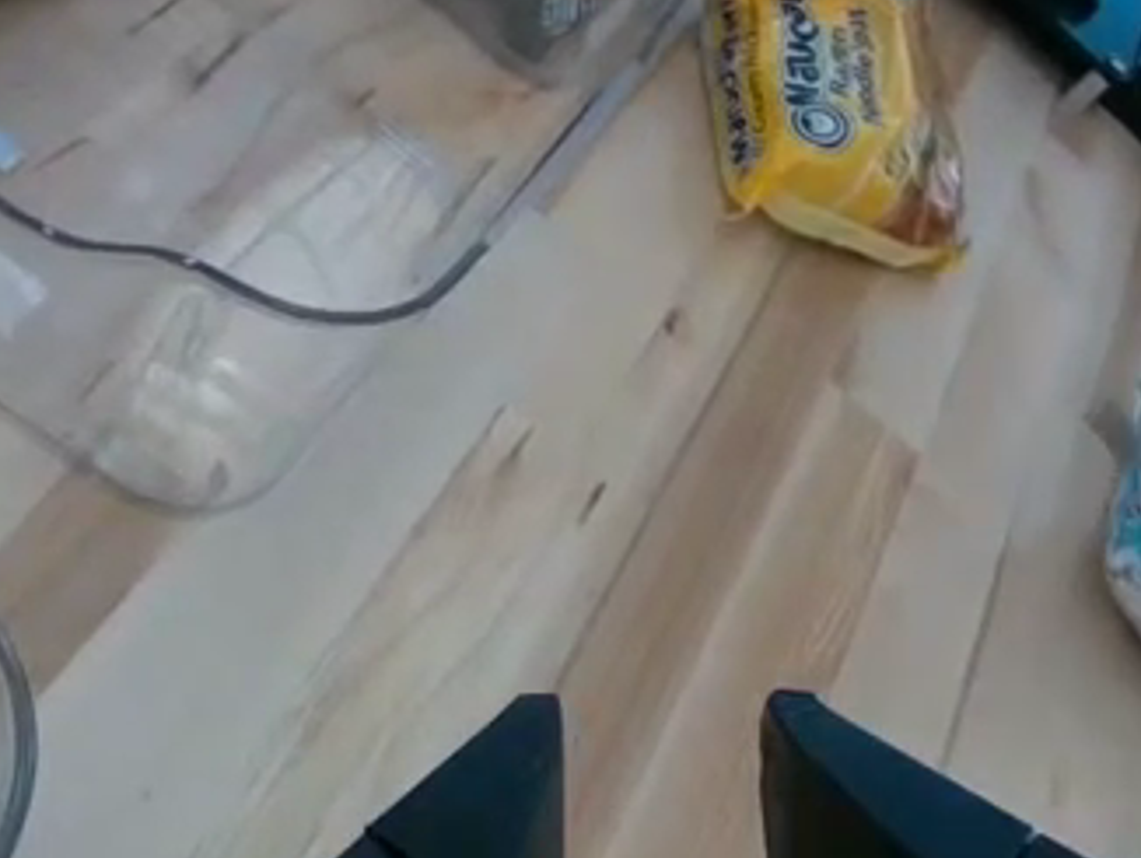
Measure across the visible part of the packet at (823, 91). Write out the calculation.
Actual size ≈ 8.4 cm
Edges: (710, 108), (932, 76)
Size in pixels = √((932 - 710)² + (108 - 76)²) = 224 px
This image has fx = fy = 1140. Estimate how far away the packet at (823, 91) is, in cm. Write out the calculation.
Distance = focal length · actual size / size in pixels = 1140 · 8.4 / 224 = 42.8 cm
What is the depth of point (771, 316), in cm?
39.9
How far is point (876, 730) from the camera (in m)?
0.348
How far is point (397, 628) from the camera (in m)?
0.286
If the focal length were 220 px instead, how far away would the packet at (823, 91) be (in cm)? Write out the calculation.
Distance = focal length · actual size / size in pixels = 220 · 8.4 / 224 = 8.2 cm
